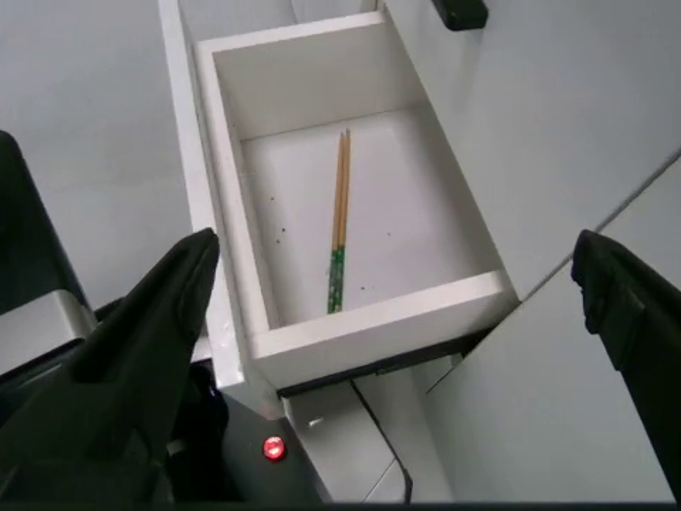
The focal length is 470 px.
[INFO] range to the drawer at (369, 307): 35.4 cm
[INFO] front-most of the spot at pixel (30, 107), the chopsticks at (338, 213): the chopsticks at (338, 213)
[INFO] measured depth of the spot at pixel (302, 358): 37.5 cm
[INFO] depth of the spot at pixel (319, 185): 56.0 cm
